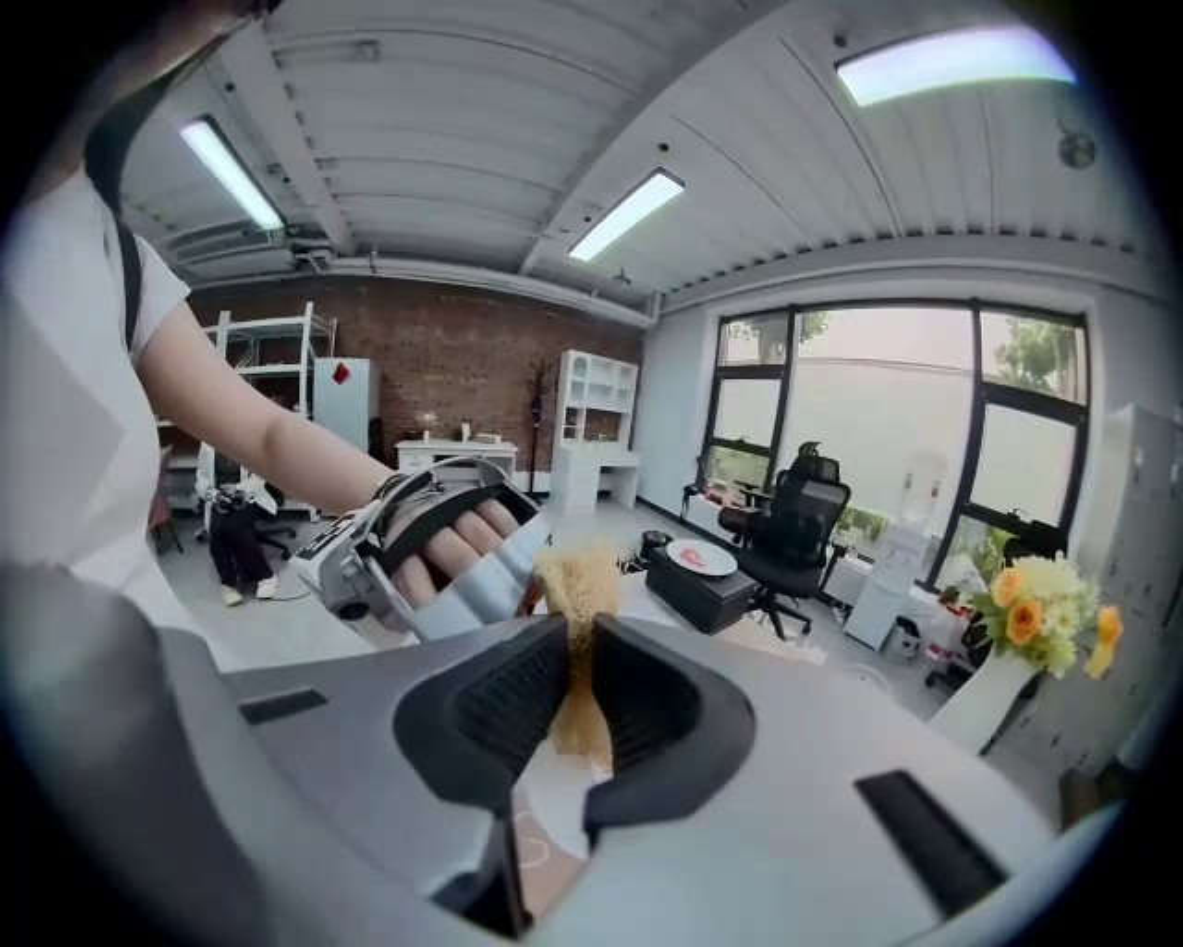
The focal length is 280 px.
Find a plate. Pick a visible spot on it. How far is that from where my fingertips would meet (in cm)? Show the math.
Where the fingertips would meet: pixel (567, 610), depth: about 10.7 cm
Plate: pixel (699, 557), depth: about 56.3 cm
Ahead = object depth - fingertip depth = 56.3 - 10.7 = 45.6 cm
Right of the fingertips: about 25.6 cm
Down from the fingertips: about 11.6 cm
Distance = sqrt(ahead^2 + right^2 + down^2) = sqrt(45.6^2 + 25.6^2 + 11.6^2) = 53.6 cm
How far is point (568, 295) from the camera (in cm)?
295.7
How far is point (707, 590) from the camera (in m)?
0.47
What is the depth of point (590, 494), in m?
3.45
